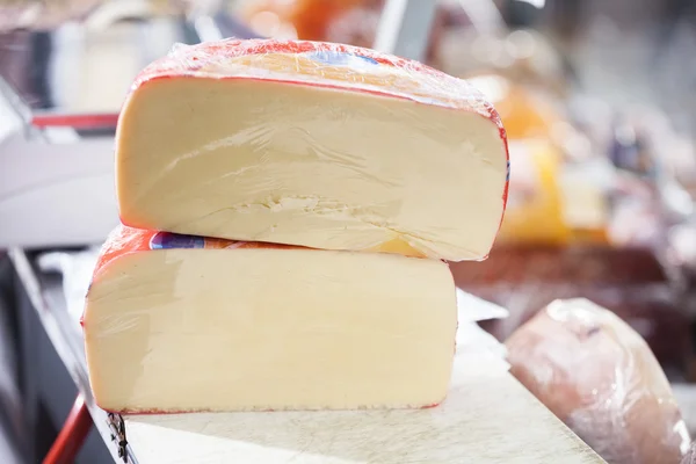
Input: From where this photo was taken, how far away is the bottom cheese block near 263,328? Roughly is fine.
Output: It's roughly 0.92 m from the lens.
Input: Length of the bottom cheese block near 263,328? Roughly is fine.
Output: About 0.26 m.
